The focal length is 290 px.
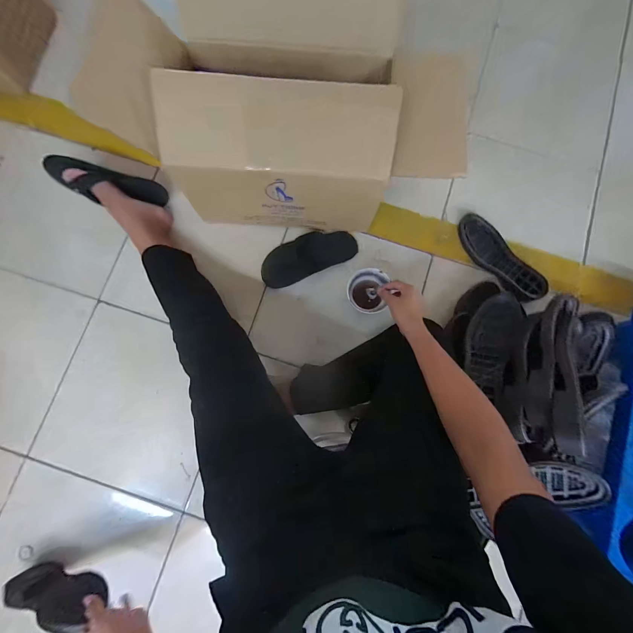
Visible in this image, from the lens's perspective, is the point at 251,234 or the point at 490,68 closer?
the point at 251,234

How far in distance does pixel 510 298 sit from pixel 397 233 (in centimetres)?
32.5

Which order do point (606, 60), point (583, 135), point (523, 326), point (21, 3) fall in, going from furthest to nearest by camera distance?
point (583, 135) > point (606, 60) > point (21, 3) > point (523, 326)

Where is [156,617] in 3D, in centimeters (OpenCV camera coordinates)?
(-35.5, 66.6, 63.9)

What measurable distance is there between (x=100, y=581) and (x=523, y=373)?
0.923 m

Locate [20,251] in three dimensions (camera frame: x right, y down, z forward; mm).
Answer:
(-815, -178, 795)

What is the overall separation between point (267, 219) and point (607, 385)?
0.851 meters

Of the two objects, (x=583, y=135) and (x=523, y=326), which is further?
(x=583, y=135)

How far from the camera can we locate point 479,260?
78.3 centimetres

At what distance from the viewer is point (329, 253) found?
2.514ft

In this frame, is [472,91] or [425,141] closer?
[425,141]

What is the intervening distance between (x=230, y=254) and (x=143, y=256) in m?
0.198

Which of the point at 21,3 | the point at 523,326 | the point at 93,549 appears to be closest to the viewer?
the point at 523,326

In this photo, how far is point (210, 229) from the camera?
77.1cm

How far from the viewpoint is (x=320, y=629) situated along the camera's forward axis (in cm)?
22.0

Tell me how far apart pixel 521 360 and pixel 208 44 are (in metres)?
0.911

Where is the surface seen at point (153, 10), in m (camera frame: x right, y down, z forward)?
(-0.310, -0.582, 0.549)

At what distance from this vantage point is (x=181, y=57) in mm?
598

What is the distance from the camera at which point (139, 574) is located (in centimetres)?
66.2

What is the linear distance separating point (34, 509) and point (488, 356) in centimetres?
113.6

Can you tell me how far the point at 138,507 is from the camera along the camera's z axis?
0.700 meters

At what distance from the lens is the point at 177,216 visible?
0.759 meters

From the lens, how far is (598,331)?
2.053 ft
